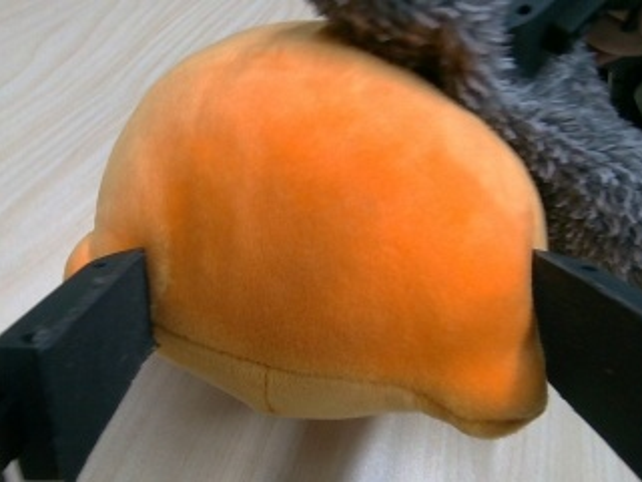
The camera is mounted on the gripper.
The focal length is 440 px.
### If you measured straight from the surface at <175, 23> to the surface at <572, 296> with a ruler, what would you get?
32.2 cm

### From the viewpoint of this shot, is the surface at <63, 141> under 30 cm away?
yes

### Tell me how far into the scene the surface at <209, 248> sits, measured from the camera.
8.2 cm

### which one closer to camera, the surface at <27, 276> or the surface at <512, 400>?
the surface at <512, 400>

